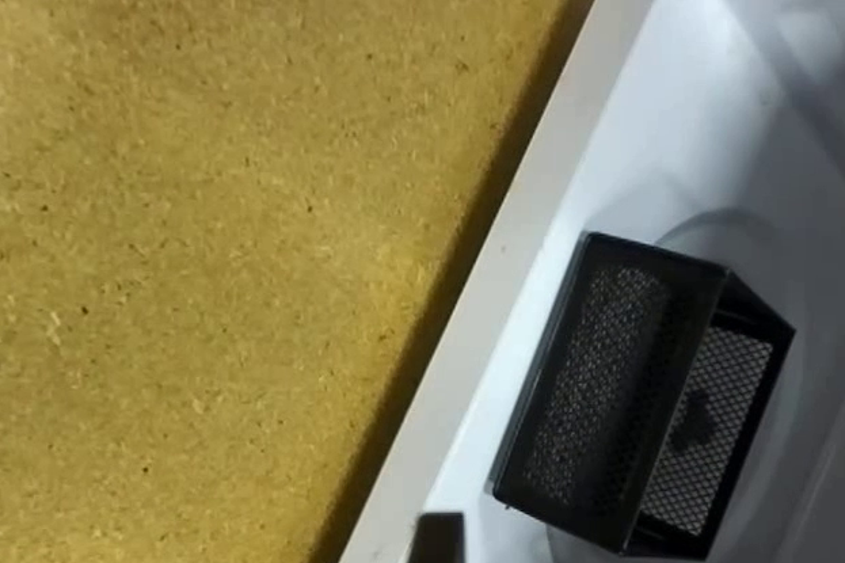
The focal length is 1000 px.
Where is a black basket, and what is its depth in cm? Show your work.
Position in the image: (661, 353)
Endpoints: (589, 540), (697, 261)
Span in the image = sqrt((697 - 589)^2 + (540 - 261)^2) = 299 px
True span ≈ 11.3 cm
Distance from the camera = focal length * true span / span in the image = 1000 * 11.3 / 299 = 37.8 cm
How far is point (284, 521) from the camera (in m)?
0.395
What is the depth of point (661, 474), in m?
0.429
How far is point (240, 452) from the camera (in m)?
0.370
